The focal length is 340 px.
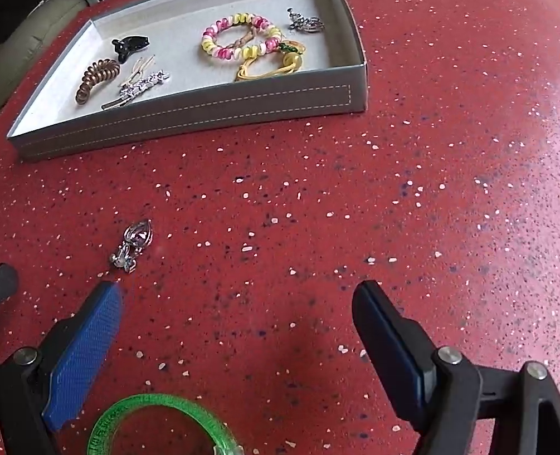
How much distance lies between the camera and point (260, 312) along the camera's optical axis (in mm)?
157

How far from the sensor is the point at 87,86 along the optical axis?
251 mm

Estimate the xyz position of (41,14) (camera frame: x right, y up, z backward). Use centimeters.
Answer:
(-72.6, 65.7, -71.6)

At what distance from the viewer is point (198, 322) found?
159 mm

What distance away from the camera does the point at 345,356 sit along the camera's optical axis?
0.14 meters

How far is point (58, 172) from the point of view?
233 millimetres

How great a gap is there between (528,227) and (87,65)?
1.421ft

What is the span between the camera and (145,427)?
13.5cm

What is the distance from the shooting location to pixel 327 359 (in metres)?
0.14

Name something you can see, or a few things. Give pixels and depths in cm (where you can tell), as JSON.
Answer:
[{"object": "round red table", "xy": [494, 177], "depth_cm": 16.7}, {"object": "pink-and-yellow bead bracelet", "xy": [239, 35]}, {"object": "small silver heart-shaped clip", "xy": [134, 243], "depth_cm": 18.0}, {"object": "yellow hair tie", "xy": [273, 66]}, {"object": "grey tray", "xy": [199, 119], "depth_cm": 20.9}]

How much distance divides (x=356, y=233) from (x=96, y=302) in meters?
0.12

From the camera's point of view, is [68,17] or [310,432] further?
[68,17]

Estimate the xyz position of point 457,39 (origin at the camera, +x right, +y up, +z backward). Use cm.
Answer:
(15.5, 15.1, -22.8)

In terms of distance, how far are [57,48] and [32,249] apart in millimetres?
380

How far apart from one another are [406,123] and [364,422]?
0.17 m

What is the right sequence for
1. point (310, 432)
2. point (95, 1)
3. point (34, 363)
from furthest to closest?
point (95, 1), point (310, 432), point (34, 363)

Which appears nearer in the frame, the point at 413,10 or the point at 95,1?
the point at 413,10

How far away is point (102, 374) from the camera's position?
0.15 m
